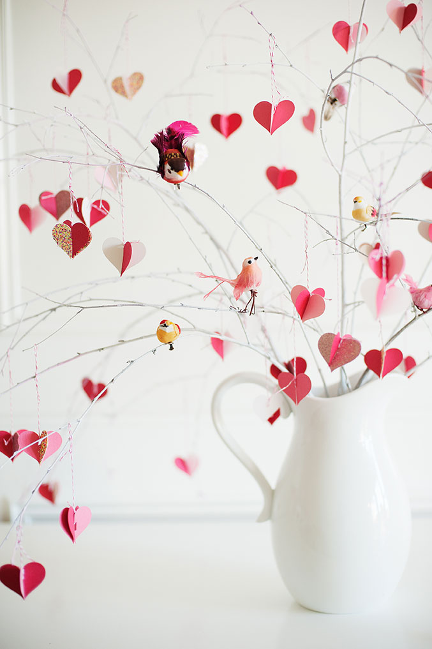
Along its longest axis, the white ceramic pitcher measures 25.0 centimeters.
Along its longest axis, the pitcher handle measures 18.1 centimeters.
Along its longest axis, the red paper heart near x=277, y=114 measures 4.2 centimeters.
The width across the white ceramic pitcher works out to 16.3 centimeters.
The hanging heart on string near x=39, y=444 is approximately 4.5 centimeters in width.
